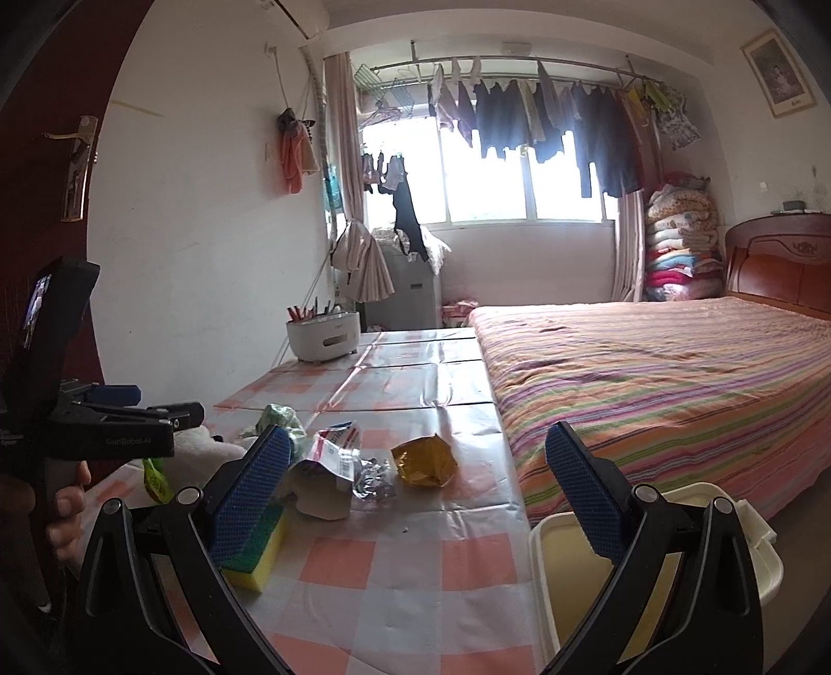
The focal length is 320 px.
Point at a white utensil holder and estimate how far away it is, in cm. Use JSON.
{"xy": [322, 335], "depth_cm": 82.7}
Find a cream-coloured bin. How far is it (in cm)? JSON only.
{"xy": [546, 540], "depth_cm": 21.0}
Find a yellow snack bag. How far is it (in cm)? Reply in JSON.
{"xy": [424, 459], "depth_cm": 31.7}
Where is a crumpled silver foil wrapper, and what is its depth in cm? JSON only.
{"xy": [374, 477], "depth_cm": 33.2}
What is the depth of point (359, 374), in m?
0.73
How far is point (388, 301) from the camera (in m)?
2.33
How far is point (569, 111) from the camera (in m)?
1.79
